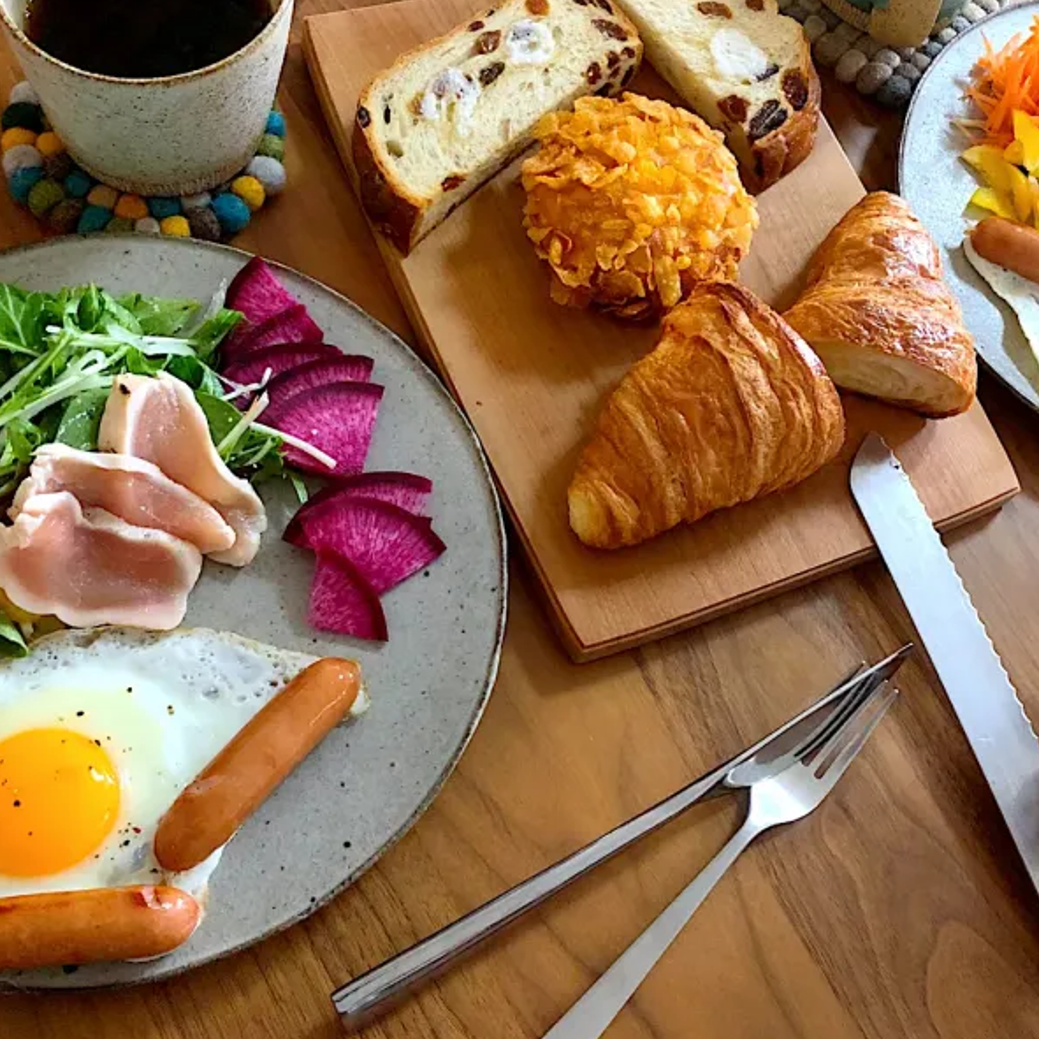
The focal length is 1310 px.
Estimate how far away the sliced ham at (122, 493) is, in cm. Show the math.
Edges: (17, 491), (235, 534)
Real span ≈ 6.8 cm
Apparent span = √((235 − 17)² + (534 − 491)²) = 222 px
Distance from the camera = focal length × real span / apparent span = 1310 × 6.8 / 222 = 40.1 cm
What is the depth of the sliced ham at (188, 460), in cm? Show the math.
Edges: (111, 388), (261, 536)
Real span ≈ 6.6 cm
Apparent span = √((261 − 111)² + (536 − 388)²) = 211 px
Distance from the camera = focal length × real span / apparent span = 1310 × 6.6 / 211 = 41.0 cm
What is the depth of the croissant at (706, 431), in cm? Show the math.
Edges: (567, 499), (839, 395)
Real span ≈ 10.0 cm
Apparent span = √((839 − 567)² + (499 − 395)²) = 291 px
Distance from the camera = focal length × real span / apparent span = 1310 × 10.0 / 291 = 45.0 cm
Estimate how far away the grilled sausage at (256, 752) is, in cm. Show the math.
Edges: (355, 661), (159, 864)
Real span ≈ 7.9 cm
Apparent span = √((355 − 159)² + (864 − 661)²) = 282 px
Distance from the camera = focal length × real span / apparent span = 1310 × 7.9 / 282 = 36.7 cm
